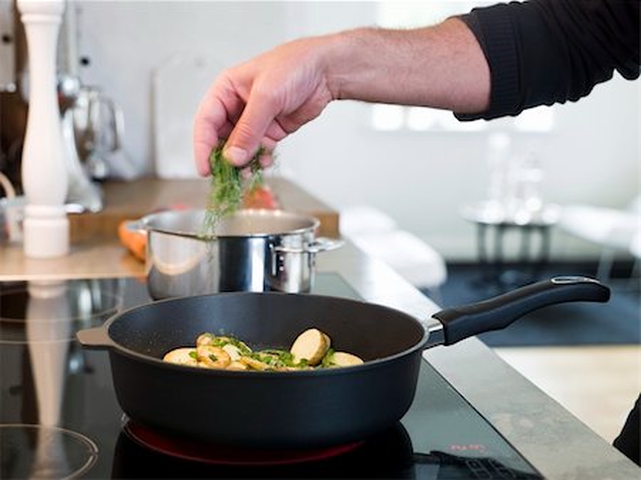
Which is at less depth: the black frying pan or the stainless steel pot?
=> That would be the black frying pan.
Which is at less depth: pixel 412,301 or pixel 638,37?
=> That would be pixel 638,37.
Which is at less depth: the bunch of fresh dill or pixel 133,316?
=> That would be pixel 133,316.
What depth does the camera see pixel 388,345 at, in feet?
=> It's roughly 4.8 ft from the lens.
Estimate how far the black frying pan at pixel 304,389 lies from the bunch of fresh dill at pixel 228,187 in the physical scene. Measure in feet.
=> It comes to 1.5 ft.
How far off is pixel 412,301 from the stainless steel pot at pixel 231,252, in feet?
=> Looks like 0.9 ft.
